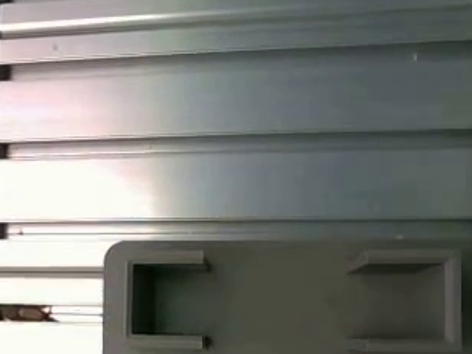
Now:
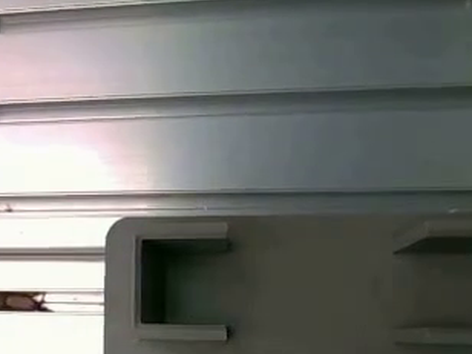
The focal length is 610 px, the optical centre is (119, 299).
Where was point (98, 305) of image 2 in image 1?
[98, 316]
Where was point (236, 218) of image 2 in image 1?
[214, 243]
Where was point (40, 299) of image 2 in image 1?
[48, 311]
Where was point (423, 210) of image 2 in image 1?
[375, 236]
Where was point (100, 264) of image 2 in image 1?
[99, 281]
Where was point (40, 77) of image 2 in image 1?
[47, 119]
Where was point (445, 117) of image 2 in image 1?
[393, 156]
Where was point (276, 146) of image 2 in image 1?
[250, 180]
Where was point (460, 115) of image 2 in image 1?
[406, 155]
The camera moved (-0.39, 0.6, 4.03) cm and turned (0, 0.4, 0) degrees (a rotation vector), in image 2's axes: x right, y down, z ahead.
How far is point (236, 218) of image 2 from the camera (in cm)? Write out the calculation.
Match in image 1: (214, 243)
Lens distortion: small
Corrected for the turn = (214, 243) rotated by (0, -0.4, 0) degrees = (210, 243)
Disparity in x = 210 − 236 = -26 px
Pixels from centre = 210 − 119 = 91 px
Depth = (focal length × move right − pixels from centre × move ahead) ÷ disparity = (610 × (-0.39) − 91 × 4.03) ÷ (-26) = (-237.9 − 366.73) ÷ (-26) = -604.63 ÷ (-26) = 23.3 cm
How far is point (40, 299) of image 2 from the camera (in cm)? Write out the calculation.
Match in image 1: (48, 311)
Lens distortion: small
Corrected for the turn = (48, 311) rotated by (0, -0.4, 0) degrees = (44, 311)
Disparity in y = 311 − 299 = 12 px
Pixels from centre = 311 − 299 = 12 px
Depth = (focal length × move down − pixels from centre × move ahead) ÷ disparity = (610 × 0.6 − 12 × 4.03) ÷ 12 = (366 − 48.36) ÷ 12 = 317.64 ÷ 12 = 26.5 cm
